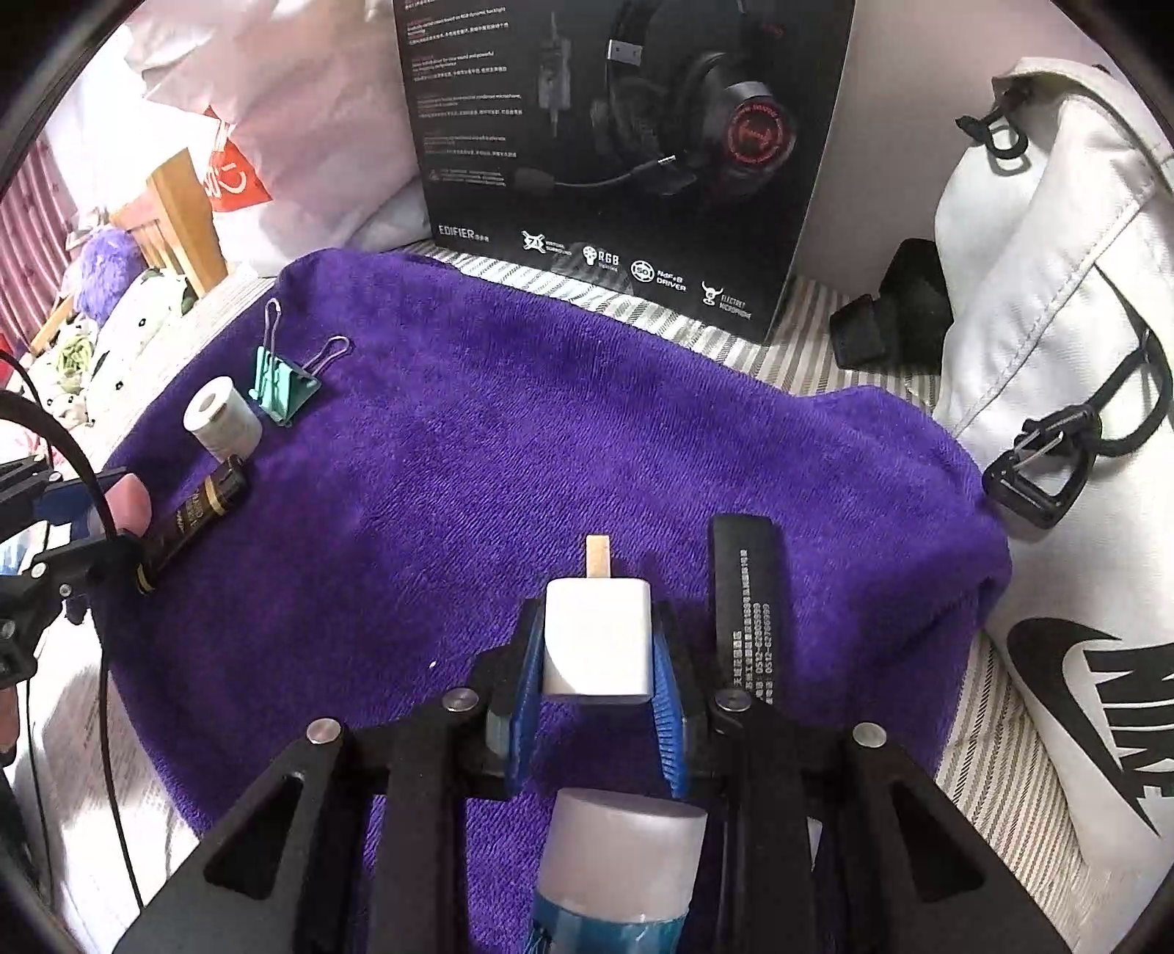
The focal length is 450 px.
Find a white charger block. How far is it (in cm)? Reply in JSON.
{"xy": [596, 617], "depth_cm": 10.4}
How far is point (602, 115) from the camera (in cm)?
13.5
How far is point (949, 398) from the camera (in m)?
0.12
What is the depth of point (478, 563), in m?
0.14
